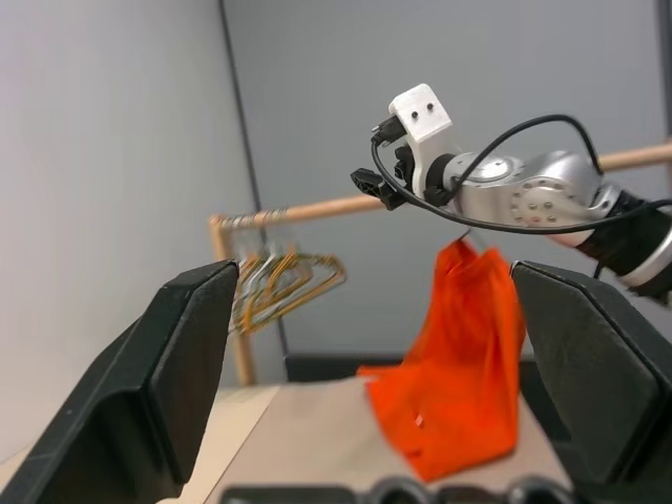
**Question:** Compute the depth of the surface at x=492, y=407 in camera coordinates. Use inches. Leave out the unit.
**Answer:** 21

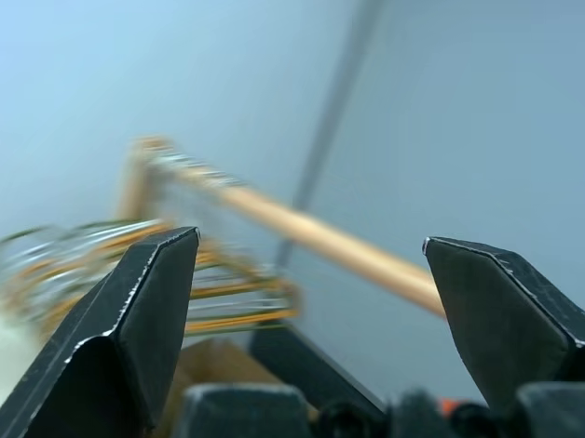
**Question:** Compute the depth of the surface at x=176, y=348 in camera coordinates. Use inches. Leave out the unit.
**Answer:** 3

